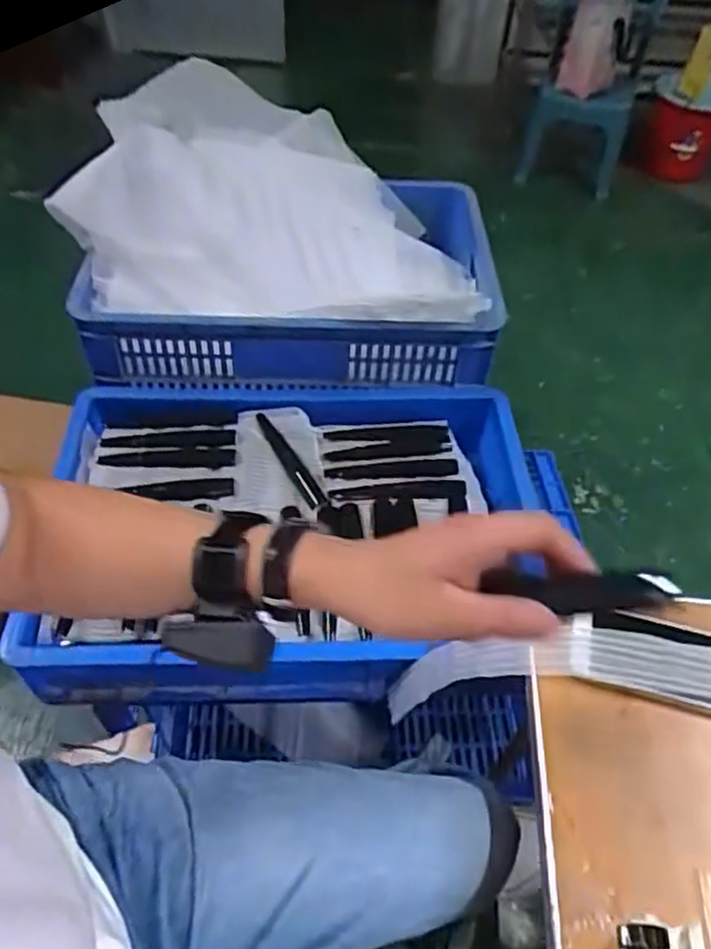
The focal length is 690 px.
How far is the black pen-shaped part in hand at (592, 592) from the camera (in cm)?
38.8
